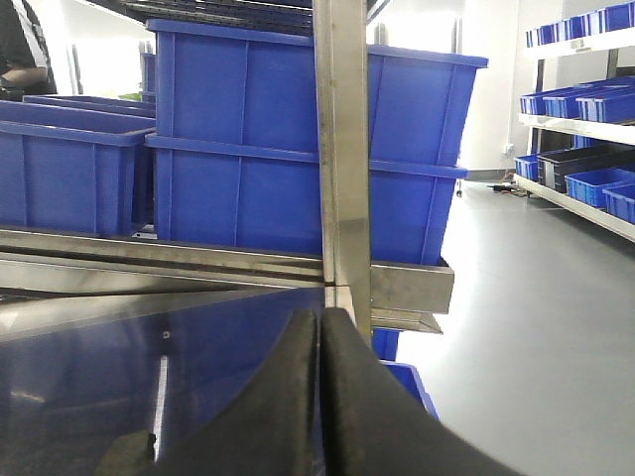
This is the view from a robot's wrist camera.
A string stretched from pixel <218, 384> to pixel <326, 420> would measure fifteen inches.
The estimated depth of pixel <326, 420> from the camera is four inches.
Judging by eye, pixel <56, 327> is twenty-three inches from the camera.
Seen from the camera, pixel <224, 209> lies at a depth of twenty-nine inches.
The distance between the lens and pixel <460, 381> is seventy-five inches.
With pixel <218, 384> set to zero depth, pixel <344, 275> sits at nine inches.
